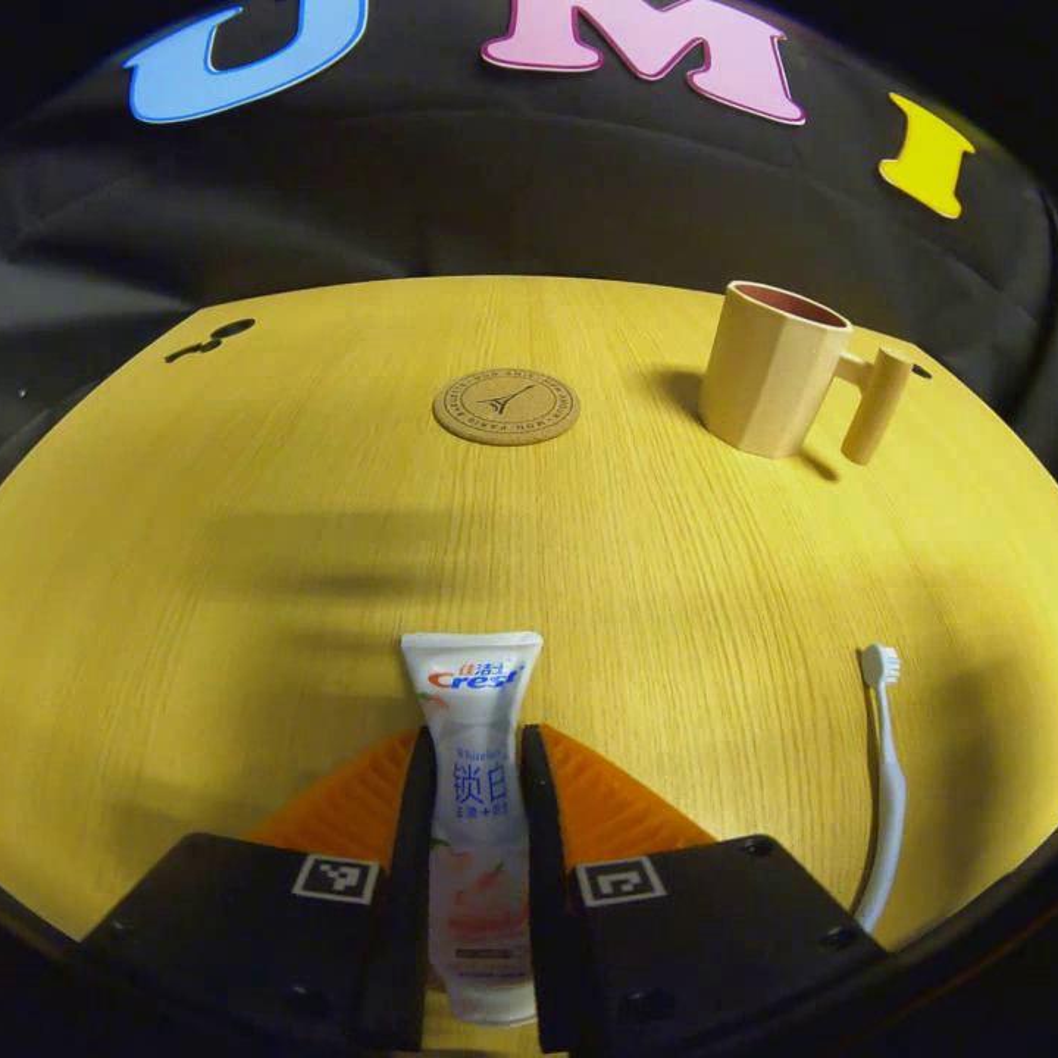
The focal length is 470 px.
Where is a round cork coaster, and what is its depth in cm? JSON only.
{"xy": [509, 406], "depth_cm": 28.3}
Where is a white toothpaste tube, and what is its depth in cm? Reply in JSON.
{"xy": [469, 670], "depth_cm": 15.0}
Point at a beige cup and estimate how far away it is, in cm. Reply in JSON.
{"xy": [783, 335], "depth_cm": 19.1}
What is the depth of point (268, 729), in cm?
14.9
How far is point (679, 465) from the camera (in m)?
0.248
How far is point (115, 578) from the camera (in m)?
0.190
